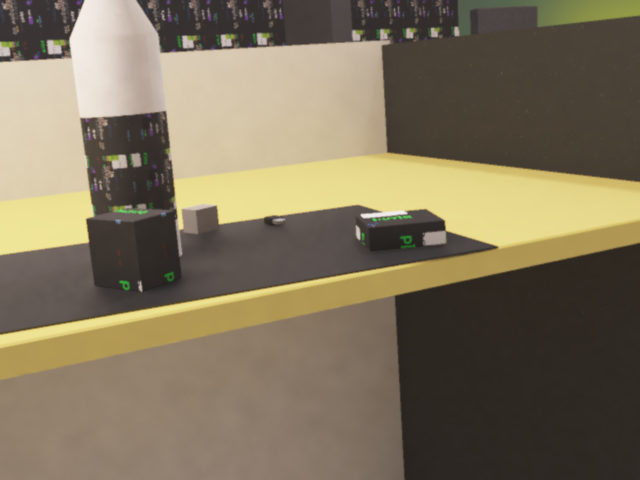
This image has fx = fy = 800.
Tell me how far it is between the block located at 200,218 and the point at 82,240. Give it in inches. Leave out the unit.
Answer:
6.1
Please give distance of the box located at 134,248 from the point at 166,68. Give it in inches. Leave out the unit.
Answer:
33.8
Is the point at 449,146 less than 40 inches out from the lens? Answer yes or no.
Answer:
no
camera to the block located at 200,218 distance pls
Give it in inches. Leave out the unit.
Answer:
38.5
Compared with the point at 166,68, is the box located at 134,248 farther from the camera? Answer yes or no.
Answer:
no
